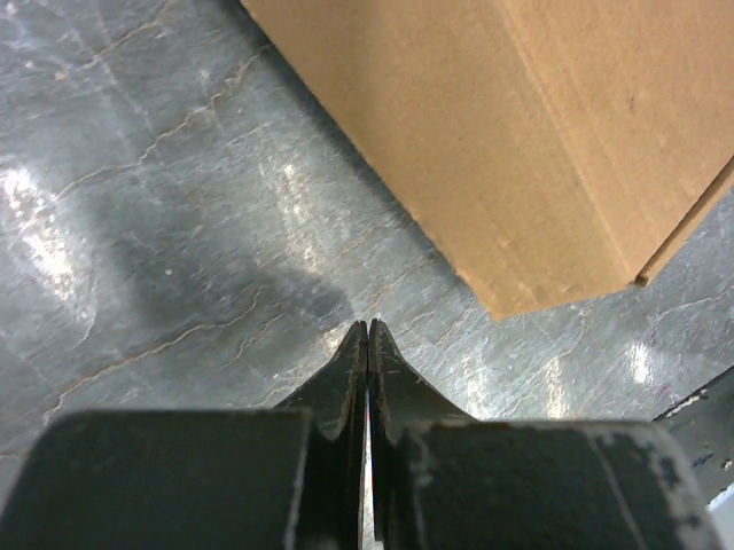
Tell me the distance from the camera to the surface at <242, 305>. Measure in inches.
5.6 inches.

Check whether the surface at <630, 342> lies at a greater depth than the surface at <93, 370>.
Yes.

how far between the surface at <330, 285> and the surface at <630, 342>
Measure in inches.
7.2 inches.

Find the distance between the surface at <510, 529> and the surface at <93, 370>. Measure in inches.
5.2 inches.

If you measured from the camera, would the surface at <330, 285> or the surface at <510, 529> be closer?
The surface at <510, 529>.

What is the distance between the camera and the surface at <632, 361> in inches?
9.9 inches.

What's the distance to the surface at <548, 406> from the camera position in inches?
8.9 inches.

